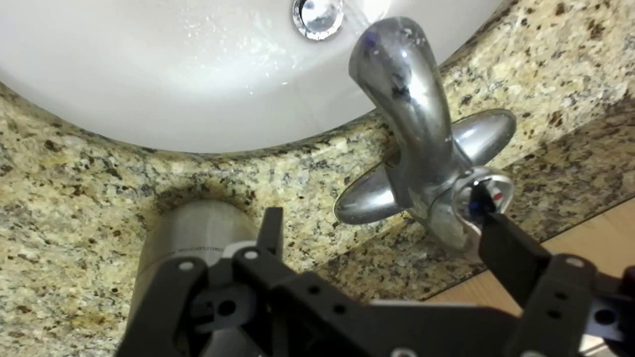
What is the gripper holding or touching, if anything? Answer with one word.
Faucet
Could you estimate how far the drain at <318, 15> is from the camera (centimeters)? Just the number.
24.0
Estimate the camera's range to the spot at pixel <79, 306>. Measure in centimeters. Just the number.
32.4
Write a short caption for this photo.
Robot gripper at a bathroom sink
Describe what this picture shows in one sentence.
A black gripper reaches over a speckled granite counter toward a shiny metal faucet beside a white sink, with a silver cylindrical object standing nearby.
